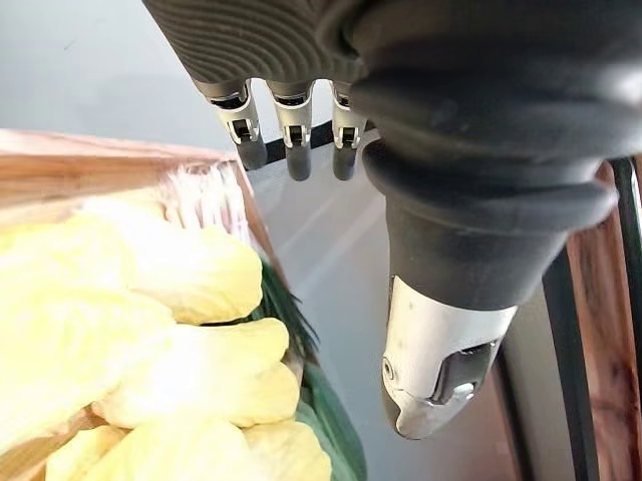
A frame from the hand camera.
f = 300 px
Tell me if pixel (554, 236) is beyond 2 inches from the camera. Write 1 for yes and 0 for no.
1
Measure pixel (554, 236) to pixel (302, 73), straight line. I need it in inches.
3.0 inches
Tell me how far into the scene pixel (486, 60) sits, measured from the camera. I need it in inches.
1.8 inches
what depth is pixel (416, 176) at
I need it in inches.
2.5 inches
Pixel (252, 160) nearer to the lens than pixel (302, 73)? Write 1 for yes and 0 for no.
0
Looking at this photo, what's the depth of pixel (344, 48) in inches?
2.5 inches
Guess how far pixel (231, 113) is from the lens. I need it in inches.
5.4 inches
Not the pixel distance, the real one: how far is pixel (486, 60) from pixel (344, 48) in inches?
1.2 inches
